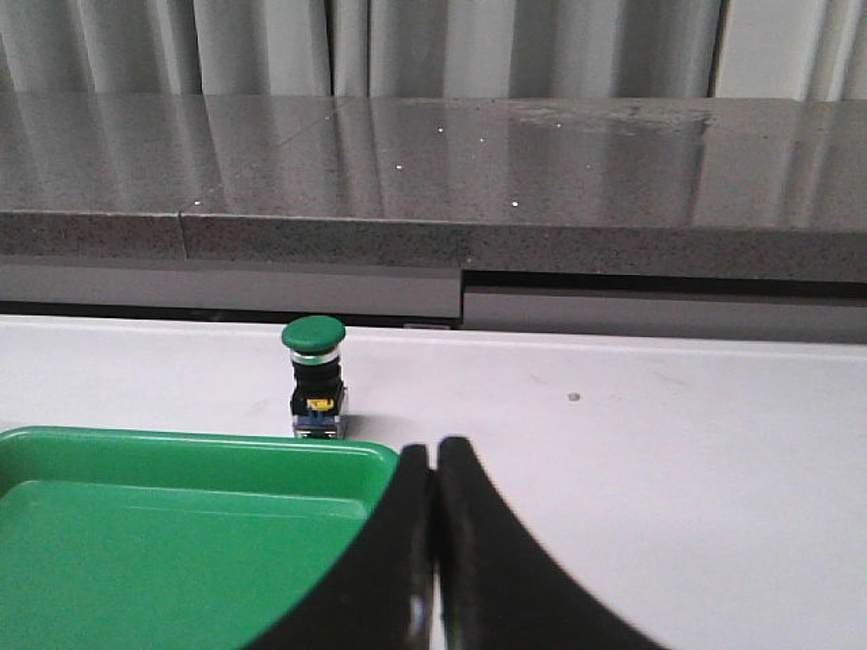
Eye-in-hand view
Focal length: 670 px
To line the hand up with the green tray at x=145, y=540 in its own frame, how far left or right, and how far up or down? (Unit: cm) 15.2 cm to the left, 16.5 cm down
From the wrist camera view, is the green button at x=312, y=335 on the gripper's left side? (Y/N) Y
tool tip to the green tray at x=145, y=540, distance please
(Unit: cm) about 29.1 cm
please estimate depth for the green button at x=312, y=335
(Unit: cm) about 39.5 cm
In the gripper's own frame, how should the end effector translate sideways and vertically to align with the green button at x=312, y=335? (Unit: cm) 7.4 cm to the left, 8.2 cm down
